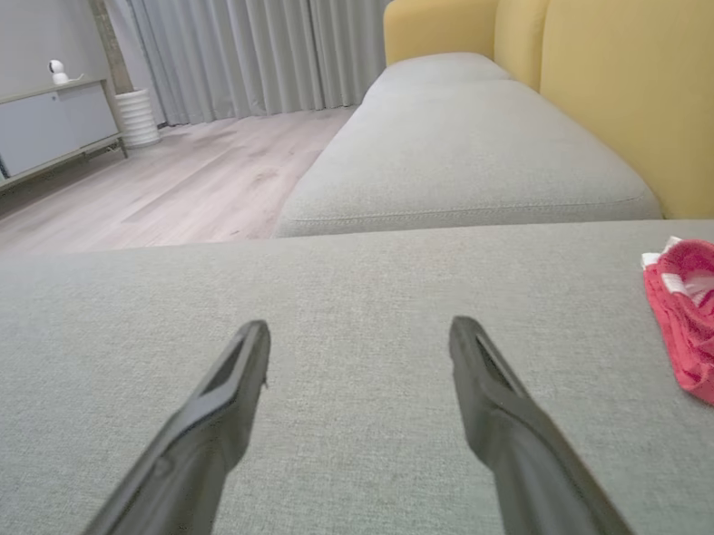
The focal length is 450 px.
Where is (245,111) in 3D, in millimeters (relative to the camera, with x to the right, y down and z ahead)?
(-964, -1341, 3937)

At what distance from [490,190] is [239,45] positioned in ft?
12.076

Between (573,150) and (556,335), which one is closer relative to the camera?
(556,335)

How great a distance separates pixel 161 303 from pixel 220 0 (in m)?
3.919

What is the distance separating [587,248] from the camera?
391 millimetres

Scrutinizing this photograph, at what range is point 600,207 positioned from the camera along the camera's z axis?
0.592 meters

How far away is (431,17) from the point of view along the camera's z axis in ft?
8.430

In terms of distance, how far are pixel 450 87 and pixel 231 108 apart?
3069 millimetres

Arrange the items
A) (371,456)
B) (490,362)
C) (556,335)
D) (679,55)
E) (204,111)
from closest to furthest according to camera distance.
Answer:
(490,362)
(371,456)
(556,335)
(679,55)
(204,111)

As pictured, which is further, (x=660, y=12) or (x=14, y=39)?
(x=14, y=39)

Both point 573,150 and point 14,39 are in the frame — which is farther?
point 14,39

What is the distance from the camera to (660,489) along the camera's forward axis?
0.190 metres

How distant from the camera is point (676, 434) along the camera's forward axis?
8.35 inches

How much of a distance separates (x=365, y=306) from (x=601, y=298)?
0.167 m

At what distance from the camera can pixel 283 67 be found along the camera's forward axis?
3.723m

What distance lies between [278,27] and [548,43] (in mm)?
2785

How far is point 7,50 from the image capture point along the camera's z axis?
99.21 inches

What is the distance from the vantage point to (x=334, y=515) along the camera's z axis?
7.78 inches

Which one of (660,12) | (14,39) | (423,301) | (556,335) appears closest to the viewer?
(556,335)

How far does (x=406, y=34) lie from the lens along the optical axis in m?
2.640

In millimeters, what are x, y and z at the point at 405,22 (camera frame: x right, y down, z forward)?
(277, -1390, 2613)

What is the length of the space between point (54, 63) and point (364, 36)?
211.3 cm

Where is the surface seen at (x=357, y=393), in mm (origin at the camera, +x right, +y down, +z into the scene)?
(0, 74, 257)
